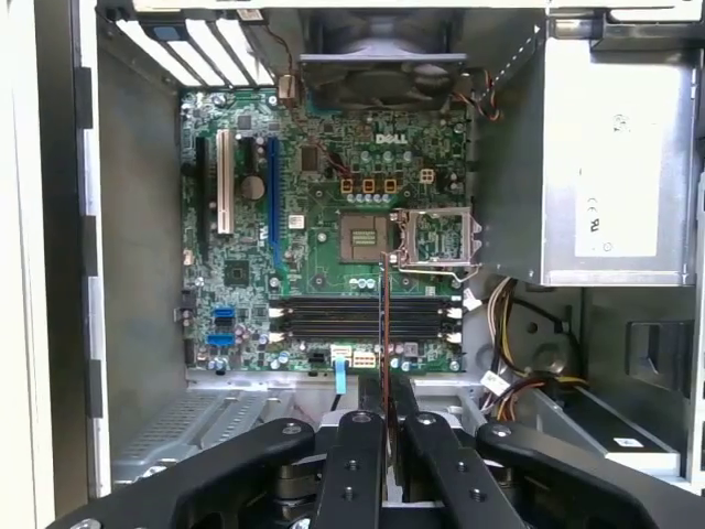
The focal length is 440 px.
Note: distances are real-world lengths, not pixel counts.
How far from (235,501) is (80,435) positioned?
0.187 meters

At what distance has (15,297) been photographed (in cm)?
40.1

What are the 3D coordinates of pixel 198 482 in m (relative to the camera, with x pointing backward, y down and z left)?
(-0.086, 0.042, 0.031)

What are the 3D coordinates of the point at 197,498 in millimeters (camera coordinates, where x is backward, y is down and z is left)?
(-84, 45, 30)

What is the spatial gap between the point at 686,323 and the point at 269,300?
284 millimetres

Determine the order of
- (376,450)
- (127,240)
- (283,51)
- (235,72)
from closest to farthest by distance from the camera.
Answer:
1. (376,450)
2. (283,51)
3. (127,240)
4. (235,72)

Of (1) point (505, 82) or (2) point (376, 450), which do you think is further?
(1) point (505, 82)

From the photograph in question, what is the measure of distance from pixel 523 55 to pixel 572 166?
76mm

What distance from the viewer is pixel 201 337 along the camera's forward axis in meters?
0.386

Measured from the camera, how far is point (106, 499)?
0.263 feet

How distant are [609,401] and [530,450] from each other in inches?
10.96

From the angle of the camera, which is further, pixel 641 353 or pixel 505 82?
pixel 505 82

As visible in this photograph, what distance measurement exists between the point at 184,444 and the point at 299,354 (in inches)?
4.93

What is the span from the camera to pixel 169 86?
356 mm

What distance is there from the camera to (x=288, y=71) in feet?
1.077

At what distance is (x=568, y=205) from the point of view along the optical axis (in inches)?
9.06

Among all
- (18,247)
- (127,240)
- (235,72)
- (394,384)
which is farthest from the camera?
(18,247)

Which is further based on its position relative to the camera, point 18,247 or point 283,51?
point 18,247

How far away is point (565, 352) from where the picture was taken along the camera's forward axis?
15.26 inches

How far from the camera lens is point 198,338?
386 mm

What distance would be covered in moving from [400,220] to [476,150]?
91 mm

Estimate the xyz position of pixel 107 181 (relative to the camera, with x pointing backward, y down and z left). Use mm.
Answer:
(-277, -57, 158)

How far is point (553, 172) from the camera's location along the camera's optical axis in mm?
229
